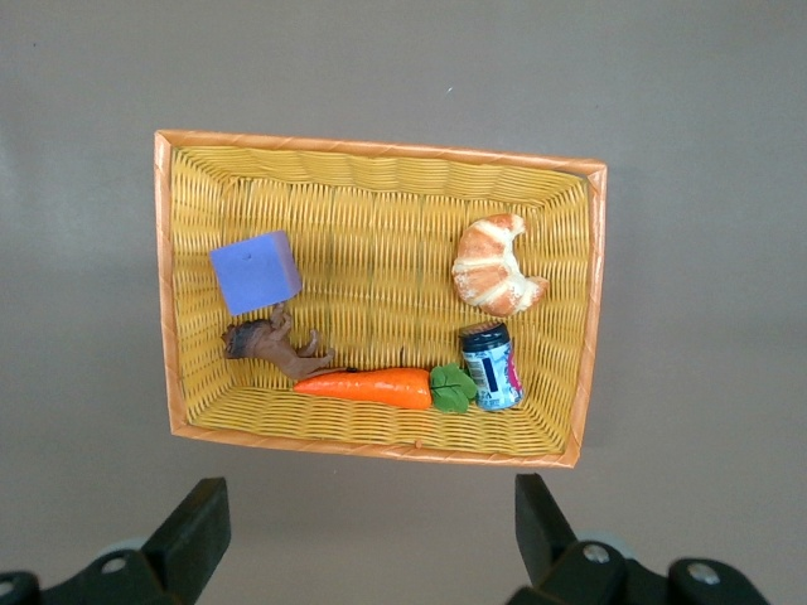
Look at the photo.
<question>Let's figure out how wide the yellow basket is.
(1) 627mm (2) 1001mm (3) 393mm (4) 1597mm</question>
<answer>3</answer>
